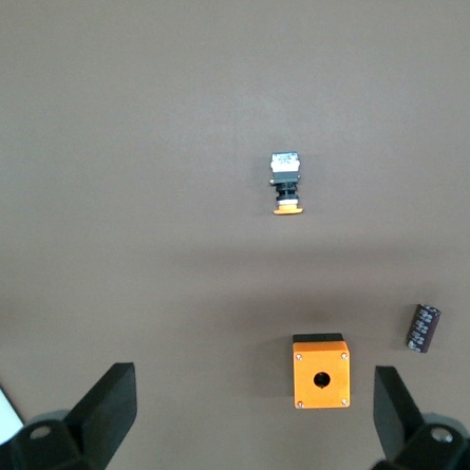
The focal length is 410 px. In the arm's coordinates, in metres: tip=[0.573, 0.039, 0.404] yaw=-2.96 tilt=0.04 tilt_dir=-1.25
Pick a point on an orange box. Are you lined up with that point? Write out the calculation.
Orange box: at (321, 358)
Where the gripper would land: (276, 246)
Error right in the picture ≈ 0.057 m
Error up in the picture ≈ -0.139 m
Picture right, in the arm's axes = (cos(yaw), sin(yaw)) = (cos(-2.96), sin(-2.96)) = (-0.984, -0.181)
Picture up, in the arm's axes = (-sin(yaw), cos(yaw)) = (0.181, -0.984)
Move = error right · picture right + error up · picture up = 0.057 · (-0.984, -0.181) + (-0.139) · (0.181, -0.984) = (-0.081, 0.126) m
Goal = tip + move = (0.573, 0.039) + (-0.081, 0.126) = (0.492, 0.165) m
Distance to move = √((-0.081)² + 0.126²) = 0.150 m
Lined up (within 0.02 m)? 0.150 ≥ 0.02, so no
